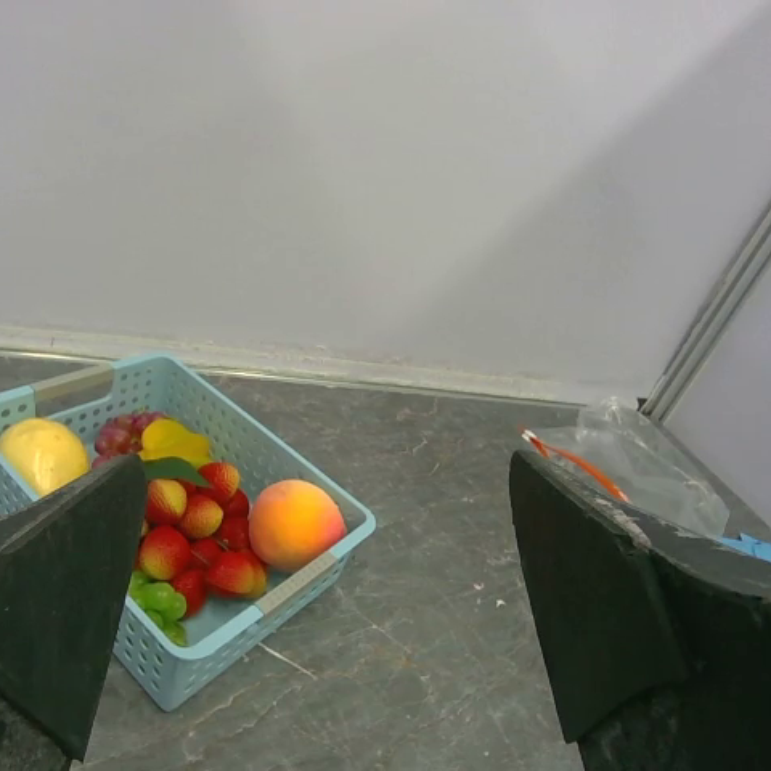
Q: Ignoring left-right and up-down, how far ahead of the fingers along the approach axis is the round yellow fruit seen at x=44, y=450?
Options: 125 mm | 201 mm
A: 201 mm
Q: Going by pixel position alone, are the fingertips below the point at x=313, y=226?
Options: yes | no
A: yes
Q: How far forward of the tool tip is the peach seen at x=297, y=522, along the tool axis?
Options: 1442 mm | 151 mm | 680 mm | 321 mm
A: 151 mm
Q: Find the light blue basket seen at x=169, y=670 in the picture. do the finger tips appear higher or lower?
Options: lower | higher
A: higher
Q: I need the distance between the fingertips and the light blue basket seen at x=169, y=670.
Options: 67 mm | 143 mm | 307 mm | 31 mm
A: 307 mm
